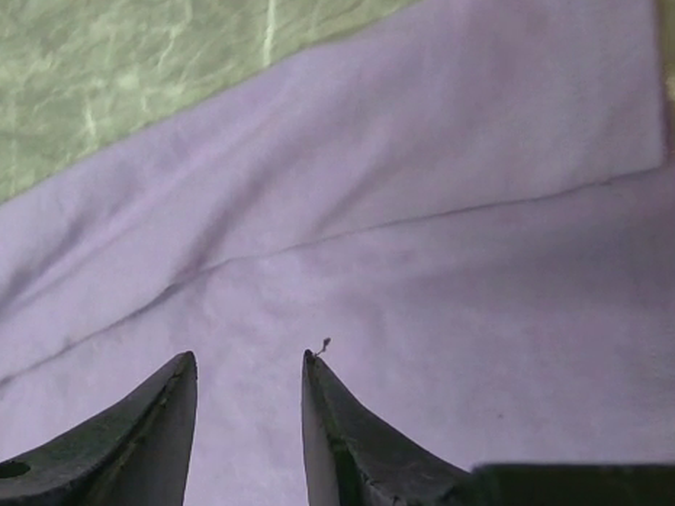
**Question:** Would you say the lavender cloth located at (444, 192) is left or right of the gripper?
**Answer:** Going by the photo, right.

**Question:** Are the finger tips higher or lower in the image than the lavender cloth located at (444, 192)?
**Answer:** The finger tips are lower in the image.

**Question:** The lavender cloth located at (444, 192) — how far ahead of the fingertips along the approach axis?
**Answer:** 7.1 cm along the approach axis.

